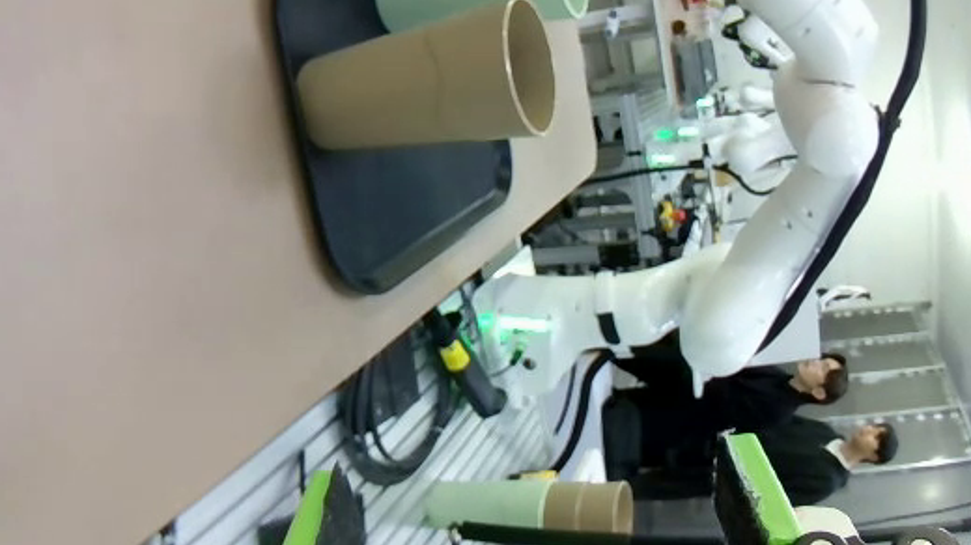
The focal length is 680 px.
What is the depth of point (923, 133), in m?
4.294
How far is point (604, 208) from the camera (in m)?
2.671
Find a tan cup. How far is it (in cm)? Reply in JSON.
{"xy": [465, 79], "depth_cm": 37.5}
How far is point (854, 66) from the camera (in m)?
0.676
